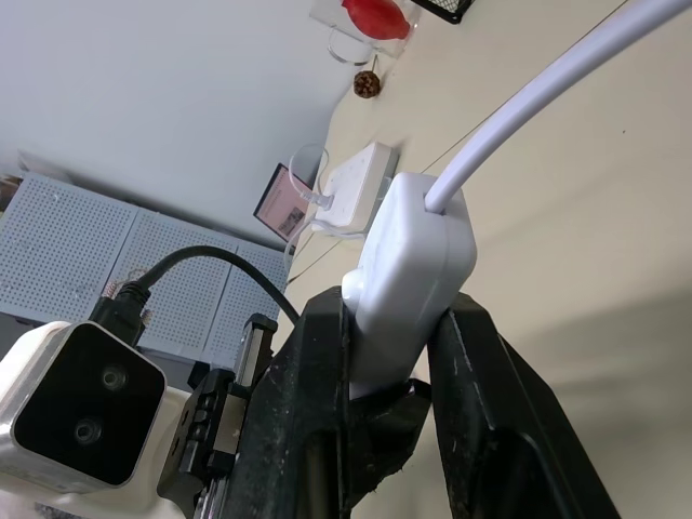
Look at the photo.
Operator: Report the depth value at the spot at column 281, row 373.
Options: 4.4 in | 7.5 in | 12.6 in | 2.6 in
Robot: 2.6 in
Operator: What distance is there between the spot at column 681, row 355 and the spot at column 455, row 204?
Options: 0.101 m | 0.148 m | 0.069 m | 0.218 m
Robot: 0.101 m
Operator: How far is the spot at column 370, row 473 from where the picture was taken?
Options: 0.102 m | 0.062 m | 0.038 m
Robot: 0.102 m
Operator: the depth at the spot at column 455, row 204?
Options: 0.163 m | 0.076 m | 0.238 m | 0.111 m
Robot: 0.076 m
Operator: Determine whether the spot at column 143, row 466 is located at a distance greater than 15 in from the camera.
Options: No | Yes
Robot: No
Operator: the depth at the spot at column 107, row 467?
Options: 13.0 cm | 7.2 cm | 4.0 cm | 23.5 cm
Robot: 13.0 cm
